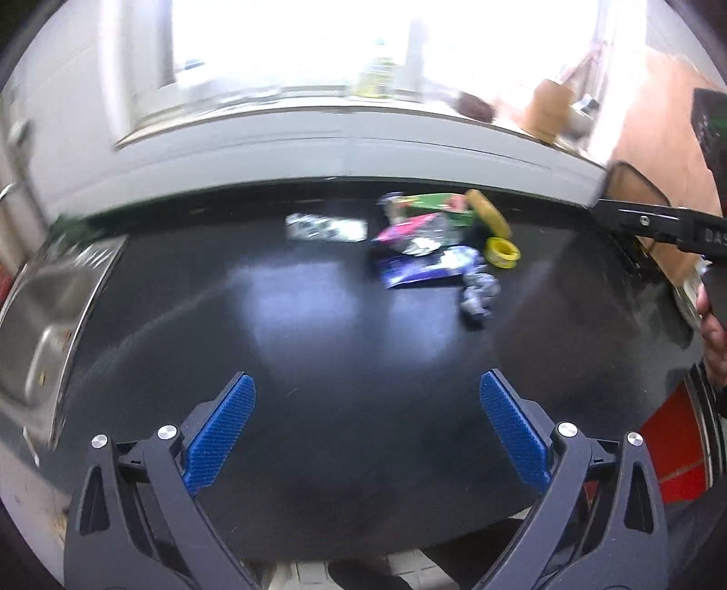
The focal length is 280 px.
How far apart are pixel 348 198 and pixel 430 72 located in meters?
0.282

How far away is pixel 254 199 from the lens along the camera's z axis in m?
0.454

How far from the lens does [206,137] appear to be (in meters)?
0.355

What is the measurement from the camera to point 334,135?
0.406m

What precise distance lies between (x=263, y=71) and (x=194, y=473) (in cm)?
54.3

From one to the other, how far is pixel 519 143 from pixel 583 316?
35.2 centimetres

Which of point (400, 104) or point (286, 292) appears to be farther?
point (400, 104)

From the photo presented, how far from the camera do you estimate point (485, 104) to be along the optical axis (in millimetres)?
398

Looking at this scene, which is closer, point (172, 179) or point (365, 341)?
point (365, 341)

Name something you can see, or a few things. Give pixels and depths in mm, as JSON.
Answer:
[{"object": "black countertop", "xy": [318, 345], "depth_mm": 293}]

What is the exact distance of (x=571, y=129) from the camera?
0.407 m

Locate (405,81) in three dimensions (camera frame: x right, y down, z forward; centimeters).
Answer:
(7.6, -39.8, 40.7)

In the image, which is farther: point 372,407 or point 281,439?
point 372,407

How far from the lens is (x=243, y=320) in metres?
0.303

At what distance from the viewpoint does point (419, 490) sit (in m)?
0.201

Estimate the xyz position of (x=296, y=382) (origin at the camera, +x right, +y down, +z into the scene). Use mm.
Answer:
(-68, 87, 262)

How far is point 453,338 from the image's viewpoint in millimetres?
313

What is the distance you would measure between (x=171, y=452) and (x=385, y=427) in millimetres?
214
